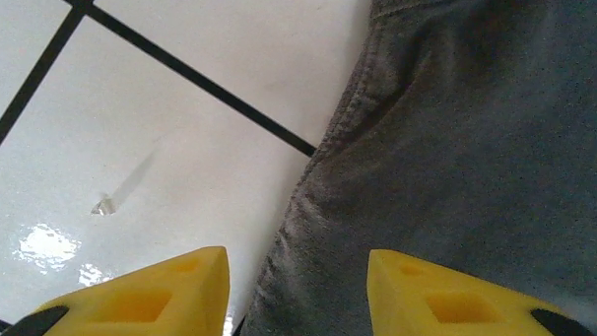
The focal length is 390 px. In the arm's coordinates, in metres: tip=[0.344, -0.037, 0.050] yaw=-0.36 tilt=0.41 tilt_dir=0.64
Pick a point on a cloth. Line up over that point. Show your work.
Cloth: pixel (462, 160)
Spot straight below the gripper: (269, 210)
Error right in the picture ≈ 0.070 m
Error up in the picture ≈ 0.017 m
Picture right, in the arm's axes = (cos(yaw), sin(yaw)) = (cos(-0.36), sin(-0.36)) = (0.936, -0.352)
Picture up, in the arm's axes = (-sin(yaw), cos(yaw)) = (0.352, 0.936)
Move = error right * picture right + error up * picture up = 0.070 * (0.936, -0.352) + 0.017 * (0.352, 0.936) = (0.072, -0.009) m
Goal = tip + move = (0.344, -0.037) + (0.072, -0.009) = (0.416, -0.046) m
Length of the move = sqrt(0.072^2 + (-0.009)^2) = 0.073 m
Already lined up (within 0.02 m)? 0.073 >= 0.02, so no
